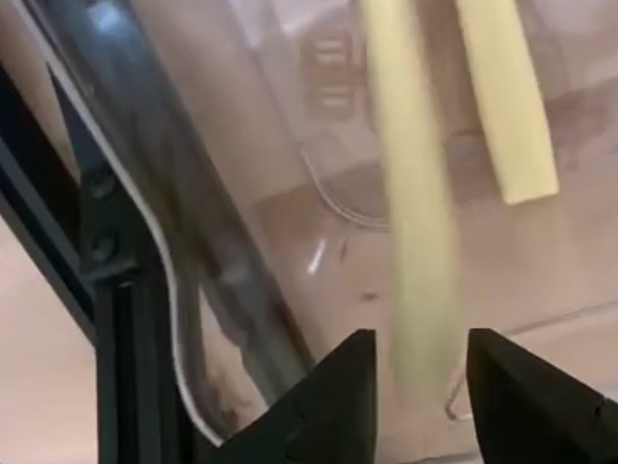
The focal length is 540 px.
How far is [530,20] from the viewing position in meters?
0.17

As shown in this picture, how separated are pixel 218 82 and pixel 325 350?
0.404ft

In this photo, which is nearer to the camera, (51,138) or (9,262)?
(51,138)

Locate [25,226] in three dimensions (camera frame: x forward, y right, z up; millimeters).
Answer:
(239, -116, 2)

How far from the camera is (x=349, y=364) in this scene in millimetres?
82

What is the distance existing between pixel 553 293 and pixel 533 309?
10 millimetres

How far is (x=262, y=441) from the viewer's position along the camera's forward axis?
6.0 cm

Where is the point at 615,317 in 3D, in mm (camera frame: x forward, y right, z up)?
(207, 125, -35)

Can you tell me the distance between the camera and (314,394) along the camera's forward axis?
73mm

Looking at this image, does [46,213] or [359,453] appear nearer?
[359,453]

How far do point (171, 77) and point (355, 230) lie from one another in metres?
0.09

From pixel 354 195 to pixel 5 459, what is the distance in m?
0.28

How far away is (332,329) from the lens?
0.790 feet

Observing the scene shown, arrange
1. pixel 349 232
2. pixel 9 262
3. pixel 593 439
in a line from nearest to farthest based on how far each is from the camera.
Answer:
pixel 593 439
pixel 349 232
pixel 9 262

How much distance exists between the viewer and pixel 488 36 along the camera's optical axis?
16.3 centimetres

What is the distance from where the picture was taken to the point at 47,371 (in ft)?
0.96

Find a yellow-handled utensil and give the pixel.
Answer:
[414, 205]

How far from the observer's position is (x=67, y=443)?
1.039 feet
